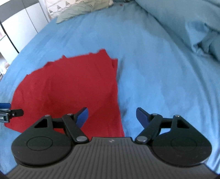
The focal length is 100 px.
**Question:** Find which of pixel <119, 24> and pixel <159, 99> lies farther from the camera.
**Answer:** pixel <119, 24>

**Question:** does pixel <165, 67> exceed 9.1 centimeters in distance from the camera
(yes/no)
**Answer:** Yes.

**Question:** What is the depth separation between pixel <83, 117> and pixel <172, 109>, the farther of the two in cm? Just the number.
**Answer:** 3.6

**Question:** If I'm looking through this camera, how far away is pixel <173, 53> in cm? Just the number.
**Answer:** 21.6

**Question:** What depth would a depth sensor at the camera report for pixel <78, 46> in cm? Just the number.
**Answer:** 33.6

